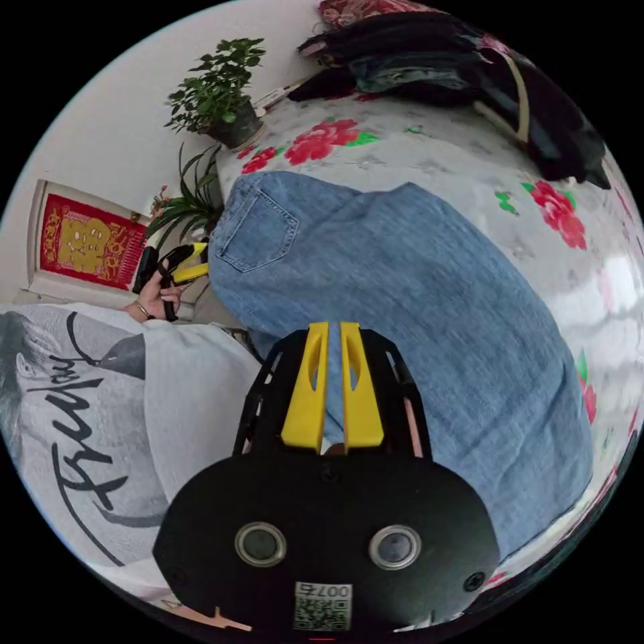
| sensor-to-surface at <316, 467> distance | 4.6 centimetres |
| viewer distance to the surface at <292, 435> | 6.0 centimetres |
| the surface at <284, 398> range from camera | 7.4 centimetres |
